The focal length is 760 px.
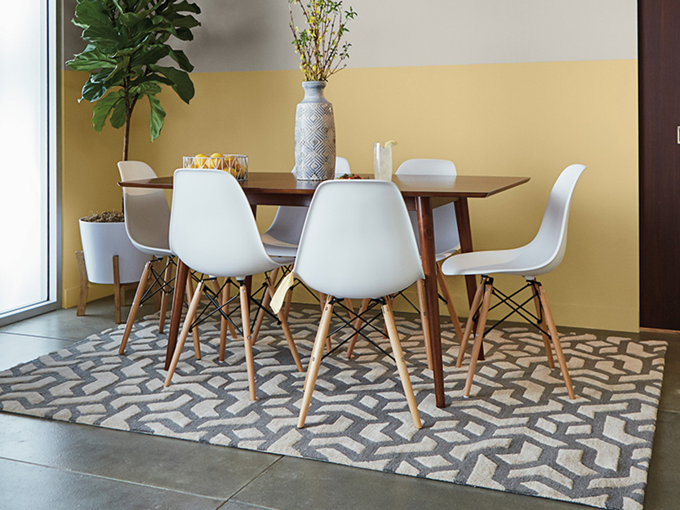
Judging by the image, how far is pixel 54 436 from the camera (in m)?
2.44

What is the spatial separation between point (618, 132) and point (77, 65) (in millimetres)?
2817

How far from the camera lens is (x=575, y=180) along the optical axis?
2.79 meters

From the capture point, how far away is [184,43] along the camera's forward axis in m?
4.72

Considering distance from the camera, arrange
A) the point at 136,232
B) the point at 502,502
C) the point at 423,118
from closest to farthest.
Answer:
the point at 502,502
the point at 136,232
the point at 423,118

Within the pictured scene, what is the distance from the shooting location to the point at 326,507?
1.98 m

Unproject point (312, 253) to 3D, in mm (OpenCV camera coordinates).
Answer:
(-89, -5, 2437)

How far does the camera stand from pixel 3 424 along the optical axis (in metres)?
2.54

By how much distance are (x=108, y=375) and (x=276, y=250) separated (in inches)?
34.0

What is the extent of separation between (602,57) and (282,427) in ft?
8.37

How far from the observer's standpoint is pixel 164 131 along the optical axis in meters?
4.80

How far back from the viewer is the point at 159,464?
2233mm

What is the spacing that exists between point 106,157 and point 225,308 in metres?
1.77

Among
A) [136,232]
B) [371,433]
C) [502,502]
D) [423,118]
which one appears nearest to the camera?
[502,502]

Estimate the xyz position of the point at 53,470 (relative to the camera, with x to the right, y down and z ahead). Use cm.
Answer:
(-83, 62, 219)

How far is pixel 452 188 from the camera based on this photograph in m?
2.69

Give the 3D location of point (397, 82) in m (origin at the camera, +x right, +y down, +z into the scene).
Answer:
(0.32, -0.97, 4.24)

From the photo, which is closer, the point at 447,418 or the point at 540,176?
the point at 447,418

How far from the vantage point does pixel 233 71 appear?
15.1ft

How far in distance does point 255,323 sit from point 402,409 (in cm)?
103

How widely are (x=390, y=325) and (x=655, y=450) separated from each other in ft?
2.97

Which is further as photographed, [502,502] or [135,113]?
[135,113]

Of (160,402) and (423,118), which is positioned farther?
(423,118)
